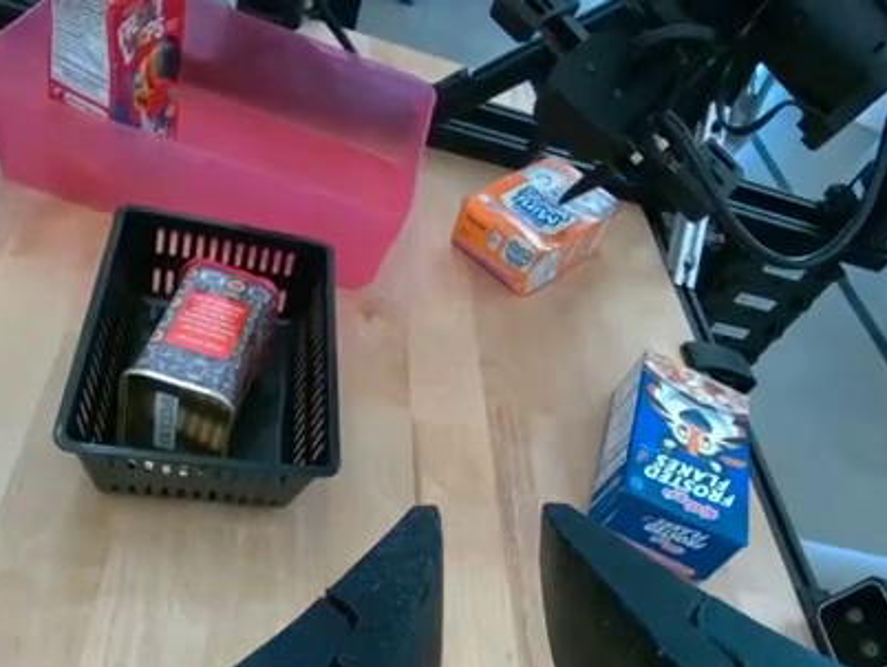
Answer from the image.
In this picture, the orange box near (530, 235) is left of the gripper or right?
Right
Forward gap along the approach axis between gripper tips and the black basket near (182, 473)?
0.173m
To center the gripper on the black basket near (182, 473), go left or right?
Left
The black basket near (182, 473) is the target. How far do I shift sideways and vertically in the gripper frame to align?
Left by 0.110m and down by 0.073m
